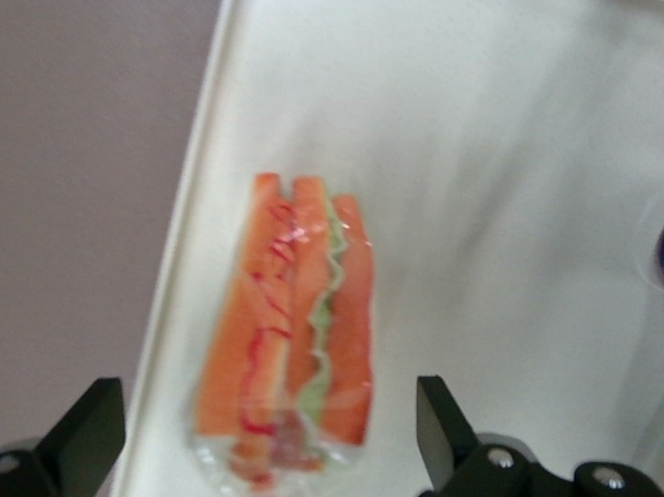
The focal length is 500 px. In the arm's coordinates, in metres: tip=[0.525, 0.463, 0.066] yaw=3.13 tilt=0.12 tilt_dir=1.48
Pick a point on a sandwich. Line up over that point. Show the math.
Sandwich: at (294, 326)
Going straight down, the gripper lands at: (274, 381)
Offset right in the image ≈ 0.007 m
Offset up in the image ≈ 0.020 m
Image right, in the arm's axes = (cos(yaw), sin(yaw)) = (cos(3.13), sin(3.13)) = (-1.000, 0.012)
Image up, in the arm's axes = (-sin(yaw), cos(yaw)) = (-0.012, -1.000)
Move = offset right · image right + offset up · image up = 0.007 · (-1.000, 0.012) + 0.020 · (-0.012, -1.000) = (-0.007, -0.020) m
Target = tip + move = (0.525, 0.463) + (-0.007, -0.020) = (0.518, 0.443) m
Distance to move = √((-0.007)² + (-0.020)²) = 0.021 m
Lined up before moving (within 0.02 m)? 0.021 ≥ 0.02, so no
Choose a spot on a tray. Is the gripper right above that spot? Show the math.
Tray: at (508, 158)
Going straight down, the gripper lands at: (274, 381)
Offset right in the image ≈ 0.095 m
Offset up in the image ≈ 0.057 m
Image right, in the arm's axes = (cos(yaw), sin(yaw)) = (cos(3.13), sin(3.13)) = (-1.000, 0.012)
Image up, in the arm's axes = (-sin(yaw), cos(yaw)) = (-0.012, -1.000)
Move = offset right · image right + offset up · image up = 0.095 · (-1.000, 0.012) + 0.057 · (-0.012, -1.000) = (-0.096, -0.056) m
Target = tip + move = (0.525, 0.463) + (-0.096, -0.056) = (0.429, 0.407) m
Distance to move = √((-0.096)² + (-0.056)²) = 0.111 m
Lined up (within 0.02 m)? 0.111 ≥ 0.02, so no
